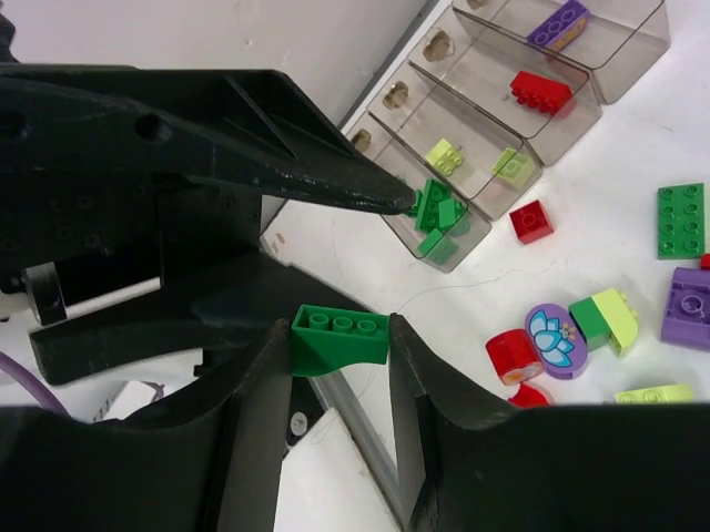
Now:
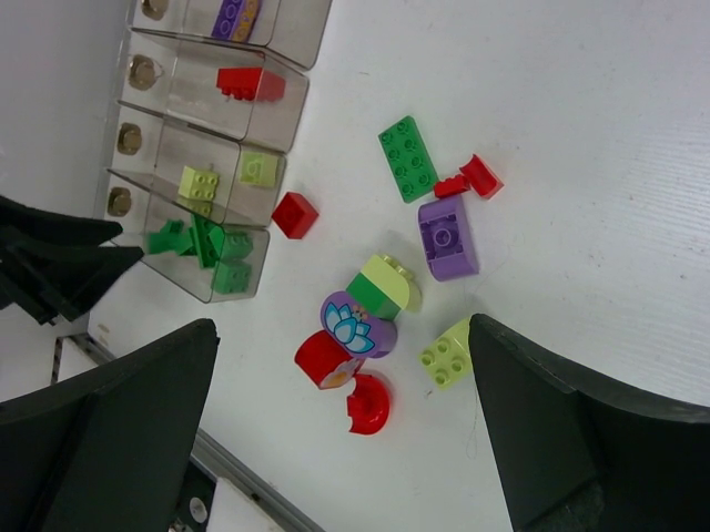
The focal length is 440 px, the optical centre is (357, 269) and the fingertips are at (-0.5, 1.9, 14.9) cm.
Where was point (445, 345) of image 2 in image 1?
[653, 397]
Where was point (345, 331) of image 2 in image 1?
[546, 341]
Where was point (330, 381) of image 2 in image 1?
[507, 377]
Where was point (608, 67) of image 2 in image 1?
out of view
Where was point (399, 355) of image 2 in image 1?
[579, 385]
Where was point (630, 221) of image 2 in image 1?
out of view
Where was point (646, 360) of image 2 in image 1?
out of view
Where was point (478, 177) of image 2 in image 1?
out of view
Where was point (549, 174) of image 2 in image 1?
out of view
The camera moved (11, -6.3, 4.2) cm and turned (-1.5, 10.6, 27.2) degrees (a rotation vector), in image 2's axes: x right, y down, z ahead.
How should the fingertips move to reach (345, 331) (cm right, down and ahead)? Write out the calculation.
Same point in image 1: (546, 341)
Lens distortion: small
Corrected for the turn = (546, 341) rotated by (1.5, -10.6, -27.2) degrees = (467, 255)
Shift in x = 467 − 345 = 122 px
Pixels from centre = 467 − 357 = 110 px
Depth = (focal length × move right − pixels from centre × move ahead) ÷ shift = (440 × 11 − 110 × 4.2) ÷ 122 = (4840 − 462) ÷ 122 = 4378 ÷ 122 = 35.9 cm
Right of the camera = (x − centre x) × depth ÷ focal length = (345 − 357) × 35.9 ÷ 440 = -1.0 cm
Down from the camera = (y − centre y) × depth ÷ focal length = (331 − 269) × 35.9 ÷ 440 = 5.1 cm
Offset = (right, down, depth) − fingertips = (-1.0, 5.1, 35.9) − (-0.5, 1.9, 14.9) = (-0.5, 3.2, 21.0) cm
Is that point where the fingertips would close? no
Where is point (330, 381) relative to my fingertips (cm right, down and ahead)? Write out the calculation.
Same point in image 1: (507, 377)
Lens distortion: small
Corrected for the turn = (507, 377) rotated by (1.5, -10.6, -27.2) degrees = (451, 302)
Shift in x = 451 − 330 = 121 px
Pixels from centre = 451 − 357 = 94 px
Depth = (focal length × move right − pixels from centre × move ahead) ÷ shift = (440 × 11 − 94 × 4.2) ÷ 121 = (4840 − 394.8) ÷ 121 = 4445.2 ÷ 121 = 36.7 cm
Right of the camera = (x − centre x) × depth ÷ focal length = (330 − 357) × 36.7 ÷ 440 = -2.3 cm
Down from the camera = (y − centre y) × depth ÷ focal length = (381 − 269) × 36.7 ÷ 440 = 9.3 cm
Offset = (right, down, depth) − fingertips = (-2.3, 9.3, 36.7) − (-0.5, 1.9, 14.9) = (-1.8, 7.4, 21.8) cm
Is that point where the fingertips would close? no
